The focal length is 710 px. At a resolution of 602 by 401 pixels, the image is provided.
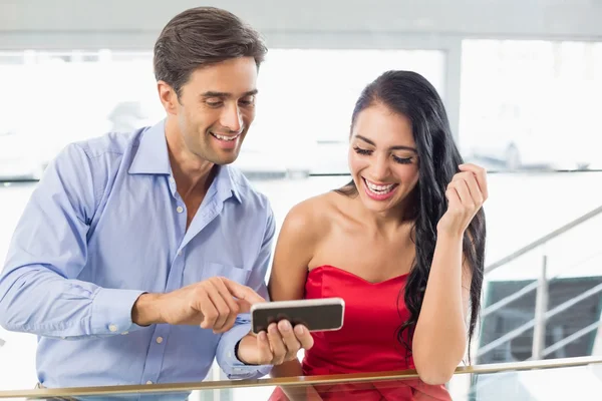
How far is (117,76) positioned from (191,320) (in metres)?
3.45

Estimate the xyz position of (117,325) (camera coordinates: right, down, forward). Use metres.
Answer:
(-0.37, 0.25, 1.44)

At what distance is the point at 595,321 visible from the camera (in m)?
5.30

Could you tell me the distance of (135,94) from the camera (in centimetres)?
459

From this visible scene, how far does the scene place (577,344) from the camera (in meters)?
5.21

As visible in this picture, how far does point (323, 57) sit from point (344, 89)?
0.86 feet

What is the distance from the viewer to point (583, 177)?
5.29m

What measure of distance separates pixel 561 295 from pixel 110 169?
4.36 m

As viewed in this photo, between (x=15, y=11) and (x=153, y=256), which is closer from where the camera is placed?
(x=153, y=256)

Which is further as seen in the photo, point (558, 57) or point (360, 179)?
point (558, 57)

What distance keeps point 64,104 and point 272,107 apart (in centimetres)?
132

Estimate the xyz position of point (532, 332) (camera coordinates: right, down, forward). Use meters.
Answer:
(1.72, 0.98, 5.30)

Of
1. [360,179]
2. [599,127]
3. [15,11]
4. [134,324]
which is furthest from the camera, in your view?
[599,127]

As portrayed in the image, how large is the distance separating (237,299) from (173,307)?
0.12 meters

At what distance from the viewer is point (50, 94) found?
4520mm

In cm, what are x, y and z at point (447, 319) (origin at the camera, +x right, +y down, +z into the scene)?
(33, 26, 158)

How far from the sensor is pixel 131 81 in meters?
4.57

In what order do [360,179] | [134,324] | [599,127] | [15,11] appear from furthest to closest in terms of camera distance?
[599,127], [15,11], [360,179], [134,324]

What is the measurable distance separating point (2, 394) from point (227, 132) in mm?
714

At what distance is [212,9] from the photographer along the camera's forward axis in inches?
65.1

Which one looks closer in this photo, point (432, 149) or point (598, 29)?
point (432, 149)

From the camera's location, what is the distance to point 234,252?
172 centimetres

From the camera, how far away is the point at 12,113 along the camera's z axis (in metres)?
4.50
